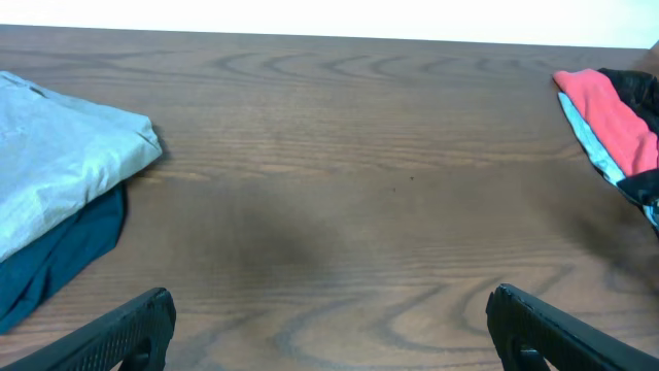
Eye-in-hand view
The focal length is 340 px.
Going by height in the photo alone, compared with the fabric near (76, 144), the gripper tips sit lower.
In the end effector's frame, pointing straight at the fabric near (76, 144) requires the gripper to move down.
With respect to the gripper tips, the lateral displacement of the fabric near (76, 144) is 28.4 centimeters to the left.
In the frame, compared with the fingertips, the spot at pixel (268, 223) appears higher.
